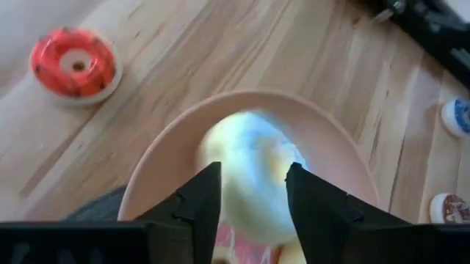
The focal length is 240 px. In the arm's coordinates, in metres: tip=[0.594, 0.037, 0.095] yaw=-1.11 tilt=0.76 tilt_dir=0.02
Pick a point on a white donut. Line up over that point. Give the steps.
White donut: at (252, 169)
Where the gripper would land: (241, 181)
Error right in the picture: about 0.007 m
Error up in the picture: about 0.007 m
Picture right, in the arm's axes = (cos(yaw), sin(yaw)) = (cos(-1.11), sin(-1.11)) = (0.445, -0.896)
Picture up, in the arm's axes = (-sin(yaw), cos(yaw)) = (0.896, 0.445)
Move = error right * picture right + error up * picture up = 0.007 * (0.445, -0.896) + 0.007 * (0.896, 0.445) = (0.009, -0.003) m
New position = tip + move = (0.594, 0.037) + (0.009, -0.003) = (0.603, 0.034) m
Length of the move = sqrt(0.009^2 + (-0.003)^2) = 0.009 m
Lined up before the move (within 0.02 m)? 0.009 < 0.02, so yes
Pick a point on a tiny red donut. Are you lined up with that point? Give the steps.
Tiny red donut: at (73, 62)
Where the gripper would land: (241, 181)
Error right in the picture: about -0.097 m
Error up in the picture: about 0.070 m
Picture right, in the arm's axes = (cos(yaw), sin(yaw)) = (cos(-1.11), sin(-1.11)) = (0.445, -0.896)
Picture up, in the arm's axes = (-sin(yaw), cos(yaw)) = (0.896, 0.445)
Move = error right * picture right + error up * picture up = -0.097 * (0.445, -0.896) + 0.070 * (0.896, 0.445) = (0.020, 0.118) m
New position = tip + move = (0.594, 0.037) + (0.020, 0.118) = (0.614, 0.155) m
Length of the move = sqrt(0.020^2 + 0.118^2) = 0.120 m
Lined up (within 0.02 m)? 0.120 >= 0.02, so no
